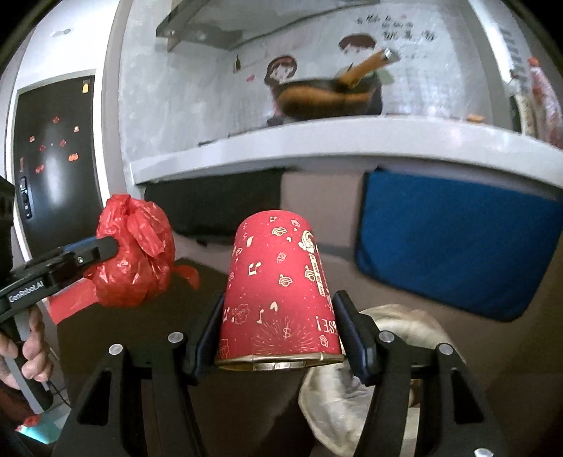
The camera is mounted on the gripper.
[request] Quick one: how much further out is the pale cloth at (404, 327) than the spot at pixel (351, 315)? Use m.
[reply] 0.23
[request] Given the red paper cup at (277, 288) and the spot at pixel (354, 288), return the one farther from the camera.
[reply] spot at pixel (354, 288)
[request] Find the distance between the red paper cup at (277, 288) and the pale cloth at (404, 327). Use m.
[reply] 0.34
[request] Looking at this photo, what's the depth of the spot at pixel (417, 104)? Use m.
[reply] 0.57
[request] Could you work out the distance between the spot at pixel (130, 168) and the spot at pixel (262, 248)? Use m.
[reply] 0.99
[request] What's the distance from my viewpoint to the spot at pixel (310, 290)? Use m.
[reply] 0.09
[request] Would you say the spot at pixel (262, 248) or the spot at pixel (130, 168) is farther from the camera?
[reply] spot at pixel (130, 168)
[request] Give an estimate of the distance between the spot at pixel (438, 307) and the spot at pixel (417, 104). Use m.
[reply] 0.73
